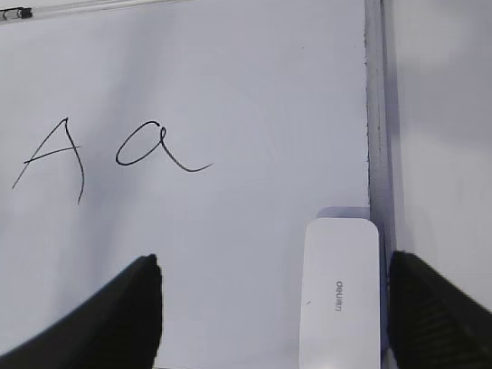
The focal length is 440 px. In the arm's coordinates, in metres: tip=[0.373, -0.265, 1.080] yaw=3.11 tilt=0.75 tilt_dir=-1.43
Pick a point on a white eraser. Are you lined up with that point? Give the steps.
White eraser: pixel (341, 300)
Where the gripper would land, going straight down: (314, 313)
Offset right in the picture ≈ 0.022 m
Offset up in the picture ≈ 0.010 m
Picture right, in the arm's axes = (cos(yaw), sin(yaw)) = (cos(3.11), sin(3.11)) = (-1.000, 0.032)
Picture up, in the arm's axes = (-sin(yaw), cos(yaw)) = (-0.032, -1.000)
Move = offset right × picture right + offset up × picture up = 0.022 × (-1.000, 0.032) + 0.010 × (-0.032, -1.000) = (-0.022, -0.009) m
Target = tip + move = (0.373, -0.265) + (-0.022, -0.009) = (0.351, -0.274) m
Distance to move = √((-0.022)² + (-0.009)²) = 0.024 m
Lined up (within 0.02 m)? 0.024 ≥ 0.02, so no
